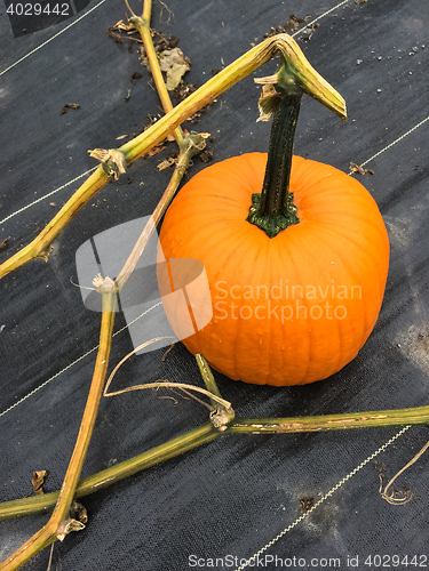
(1) How broad is the dried leaf fragment located at (174, 66)? (Unit: centimeters) Round it.
Solution: 3 cm
(2) Does the orange pumpkin have a width larger than 46 cm?
Solution: No
(3) please estimate depth for the dried leaf fragment located at (174, 66)
(Unit: centimeters) Round it.
Solution: 75 cm
(4) Okay, and how long is the green pumpkin stem located at (279, 155)? (Unit: centimeters) Round it.
Solution: 13 cm
(5) Give me the range from the camera to the green pumpkin stem located at (279, 155). (Unit: centimeters) Round it.
Solution: 49 cm
